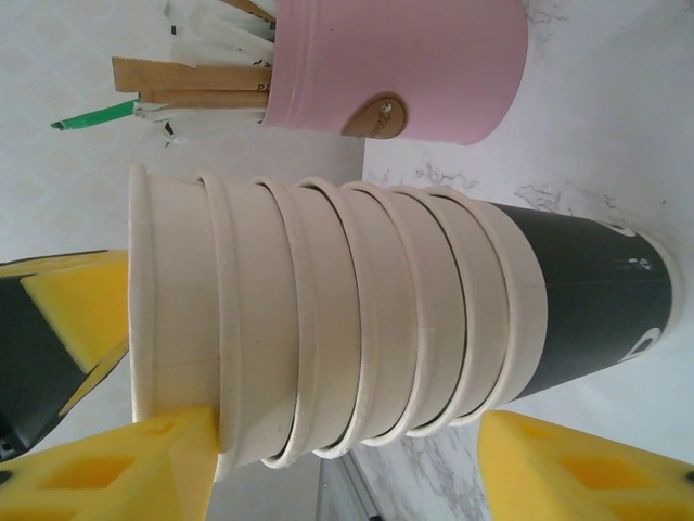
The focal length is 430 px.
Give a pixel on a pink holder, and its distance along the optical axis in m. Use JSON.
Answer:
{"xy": [396, 65], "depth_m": 0.244}

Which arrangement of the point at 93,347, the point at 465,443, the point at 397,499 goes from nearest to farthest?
1. the point at 93,347
2. the point at 465,443
3. the point at 397,499

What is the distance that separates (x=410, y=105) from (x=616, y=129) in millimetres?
113

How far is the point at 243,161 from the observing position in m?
0.531

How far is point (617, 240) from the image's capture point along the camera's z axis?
0.543ft

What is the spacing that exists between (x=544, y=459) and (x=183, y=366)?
0.219ft

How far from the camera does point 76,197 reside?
0.481 meters

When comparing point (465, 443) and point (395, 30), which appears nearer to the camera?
point (395, 30)

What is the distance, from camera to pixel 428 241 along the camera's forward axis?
117mm

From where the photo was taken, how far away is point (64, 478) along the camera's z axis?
66 millimetres

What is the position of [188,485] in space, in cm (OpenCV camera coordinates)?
(-2.9, 4.1, 7.8)

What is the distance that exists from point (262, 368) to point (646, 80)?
0.214 meters

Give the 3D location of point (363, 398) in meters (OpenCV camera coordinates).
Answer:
(0.004, 0.033, 0.103)

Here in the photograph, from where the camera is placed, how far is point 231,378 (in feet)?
0.283

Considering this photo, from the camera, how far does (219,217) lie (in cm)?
9.4

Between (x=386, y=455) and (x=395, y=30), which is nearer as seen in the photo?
(x=395, y=30)

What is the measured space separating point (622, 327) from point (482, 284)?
7.6 centimetres

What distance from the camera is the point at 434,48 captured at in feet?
0.808
